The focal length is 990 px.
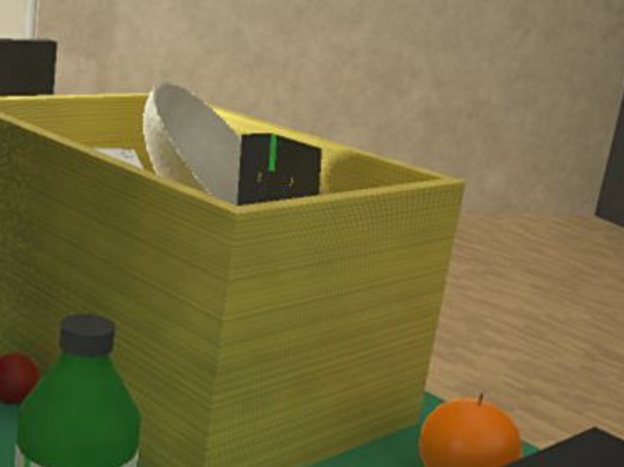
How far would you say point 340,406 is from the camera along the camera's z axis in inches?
31.30

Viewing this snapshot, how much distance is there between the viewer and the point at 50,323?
31.64 inches

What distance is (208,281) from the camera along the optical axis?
666mm

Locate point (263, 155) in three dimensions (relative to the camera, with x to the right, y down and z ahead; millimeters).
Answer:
(-40, -64, 810)

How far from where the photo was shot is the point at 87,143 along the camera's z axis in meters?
0.99

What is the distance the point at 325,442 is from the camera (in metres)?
0.80

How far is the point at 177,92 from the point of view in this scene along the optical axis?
87.1 cm

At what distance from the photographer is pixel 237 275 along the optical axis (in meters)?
0.66

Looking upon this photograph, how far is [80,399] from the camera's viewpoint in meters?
0.52

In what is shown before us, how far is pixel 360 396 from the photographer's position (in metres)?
0.81
